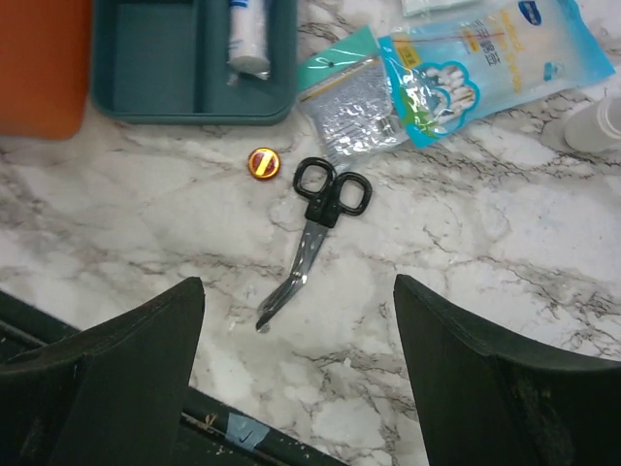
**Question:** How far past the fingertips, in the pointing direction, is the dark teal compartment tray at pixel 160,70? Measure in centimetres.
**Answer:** 22.4

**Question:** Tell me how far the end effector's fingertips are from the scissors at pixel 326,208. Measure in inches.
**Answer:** 6.2

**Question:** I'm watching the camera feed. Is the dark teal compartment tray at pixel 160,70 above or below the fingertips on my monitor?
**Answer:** above

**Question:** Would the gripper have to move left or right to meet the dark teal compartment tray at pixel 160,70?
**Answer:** left

